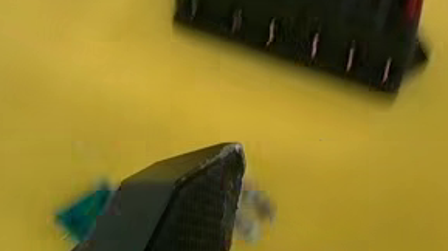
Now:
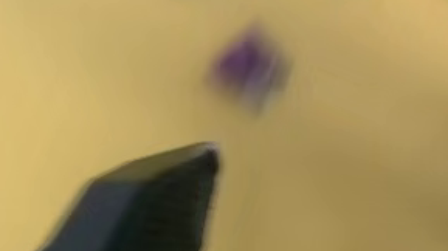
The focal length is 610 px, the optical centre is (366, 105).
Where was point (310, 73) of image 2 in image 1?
out of view
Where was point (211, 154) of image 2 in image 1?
on the gripper
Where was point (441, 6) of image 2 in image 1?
out of view
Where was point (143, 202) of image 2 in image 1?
on the gripper
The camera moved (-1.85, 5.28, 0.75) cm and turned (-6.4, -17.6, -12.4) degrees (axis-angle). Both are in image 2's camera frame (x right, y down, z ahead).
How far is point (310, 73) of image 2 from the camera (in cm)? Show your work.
Same point in image 1: out of view, so can't triangulate
Estimated depth: about 18.7 cm
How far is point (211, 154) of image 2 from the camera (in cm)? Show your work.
Same point in image 1: it moves with the camera, so can't triangulate
Estimated depth: about 10.2 cm
